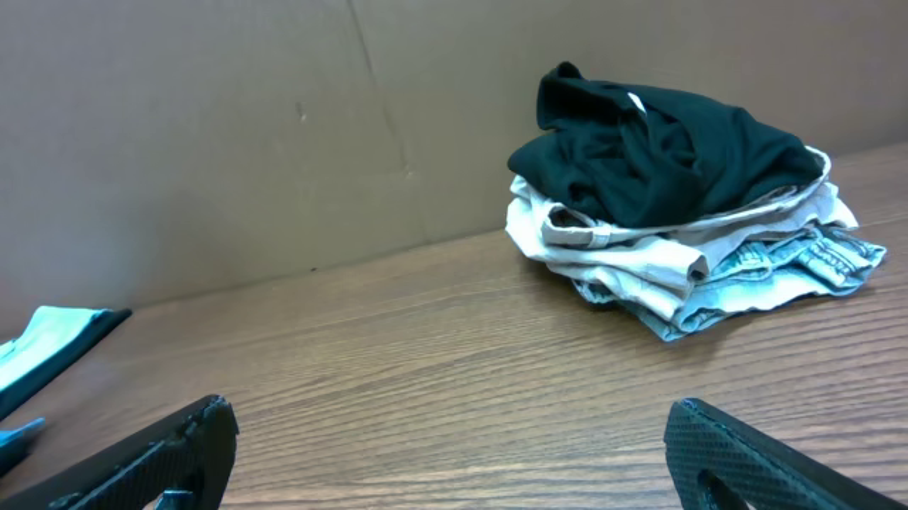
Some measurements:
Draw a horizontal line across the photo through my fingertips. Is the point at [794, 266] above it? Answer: yes
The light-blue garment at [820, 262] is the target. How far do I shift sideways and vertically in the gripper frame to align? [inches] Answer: 11 inches right; 3 inches down
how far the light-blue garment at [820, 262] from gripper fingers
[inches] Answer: roughly 15 inches
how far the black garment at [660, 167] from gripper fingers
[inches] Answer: roughly 12 inches
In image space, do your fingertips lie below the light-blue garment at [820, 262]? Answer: yes
